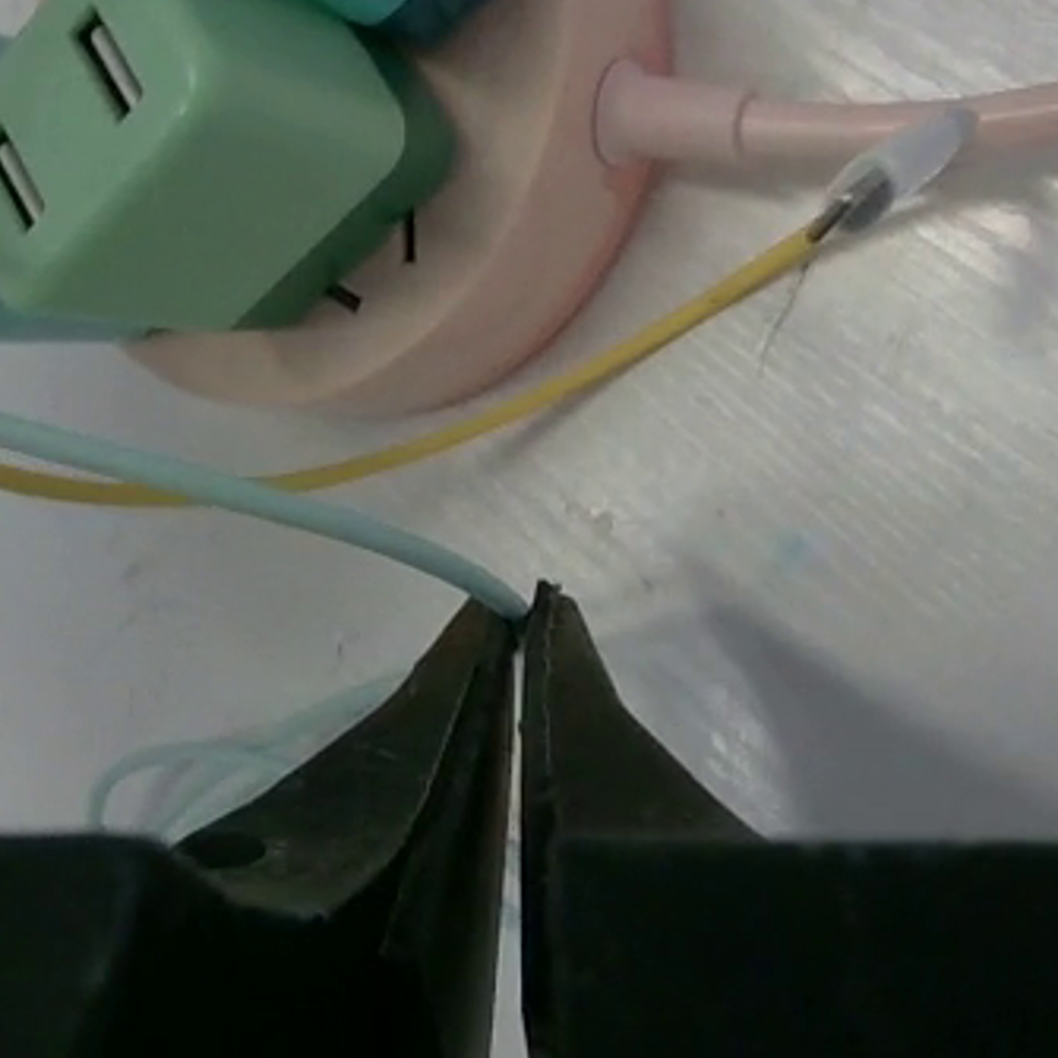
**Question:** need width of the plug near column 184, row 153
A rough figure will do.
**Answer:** I'd estimate 5 centimeters.

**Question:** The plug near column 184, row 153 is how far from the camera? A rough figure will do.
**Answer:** The plug near column 184, row 153 sits about 13 centimeters away.

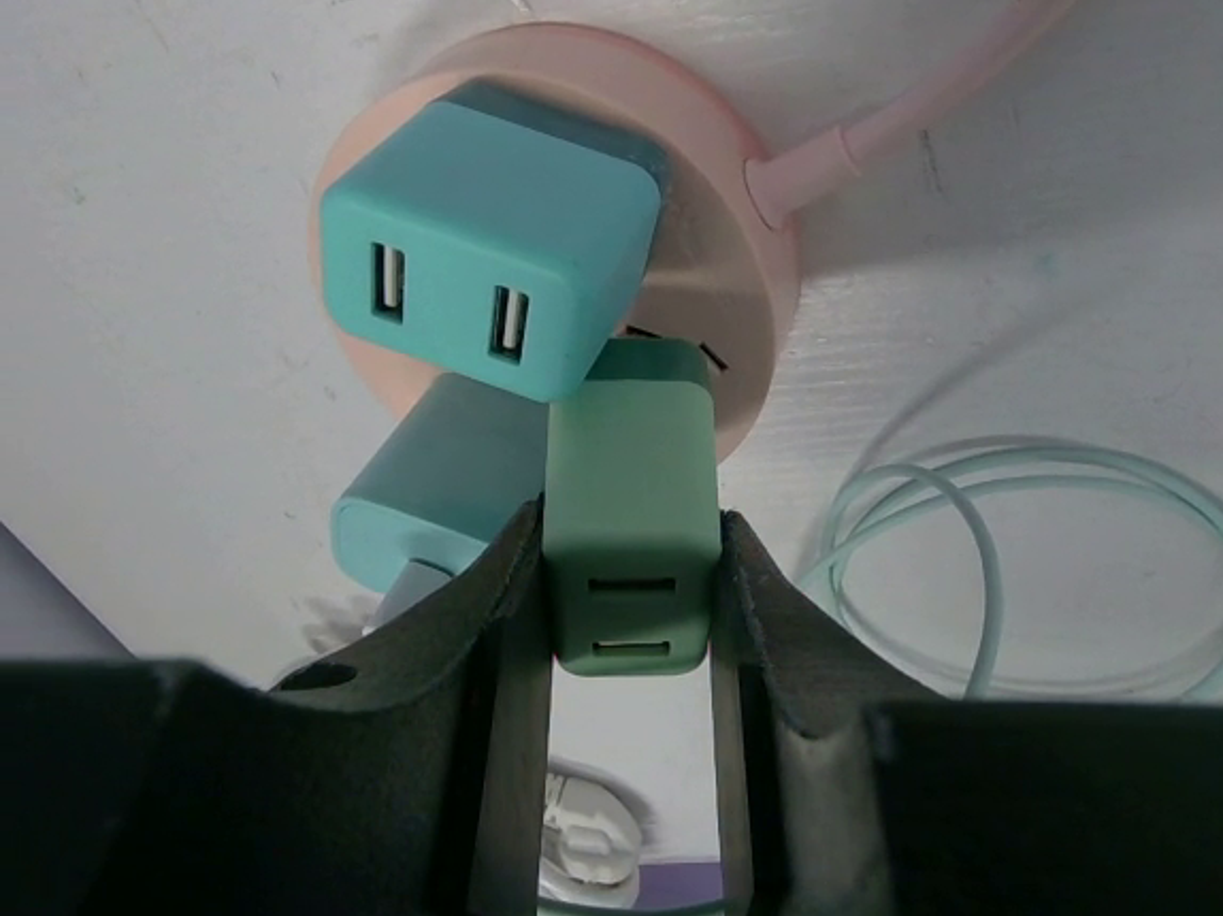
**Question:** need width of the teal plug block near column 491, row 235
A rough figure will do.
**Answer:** I'd estimate 5 centimeters.

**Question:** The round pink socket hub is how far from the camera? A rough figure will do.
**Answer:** The round pink socket hub sits about 15 centimeters away.

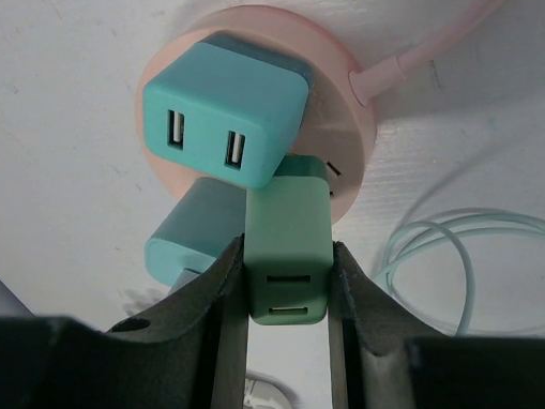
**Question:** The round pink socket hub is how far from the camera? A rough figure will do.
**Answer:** The round pink socket hub sits about 16 centimeters away.

